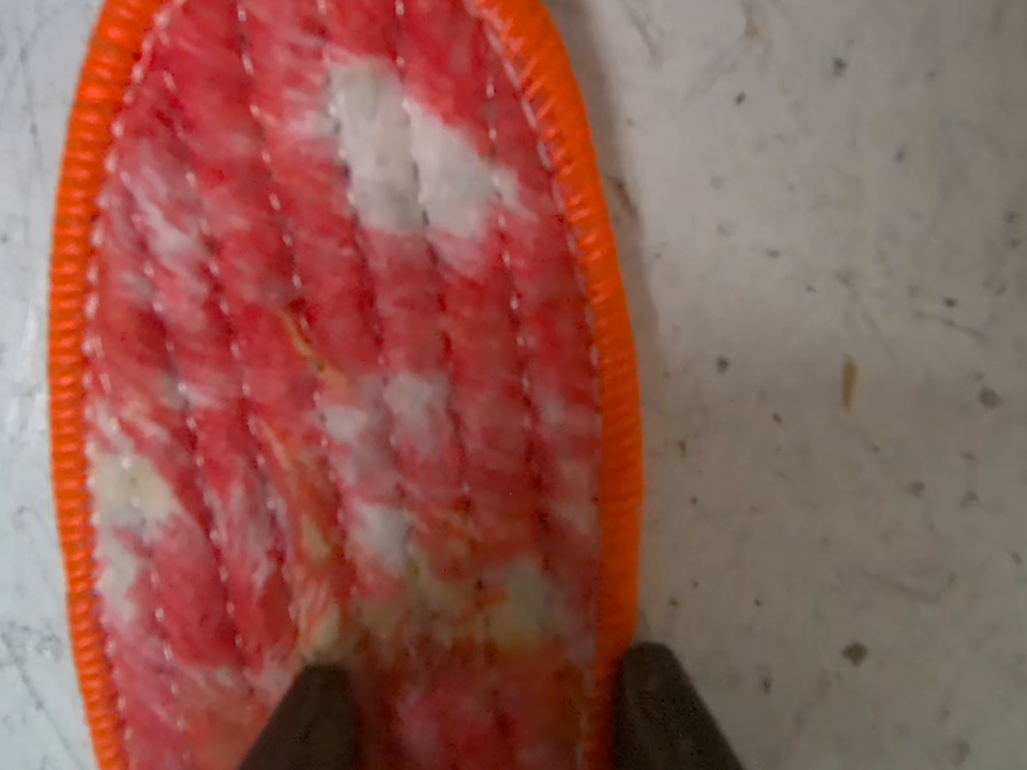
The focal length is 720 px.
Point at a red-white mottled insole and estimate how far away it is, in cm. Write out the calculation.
Position in the image: (345, 378)
Endpoints: (88, 428), (600, 426)
Size in pixels = sqrt((600 - 88)^2 + (428 - 426)^2) = 512 px
Actual size: about 6.3 cm
Depth = focal length * actual size / size in pixels = 720 * 6.3 / 512 = 8.9 cm
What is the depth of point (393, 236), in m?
0.08
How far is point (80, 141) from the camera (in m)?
0.08
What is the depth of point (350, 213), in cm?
8.2
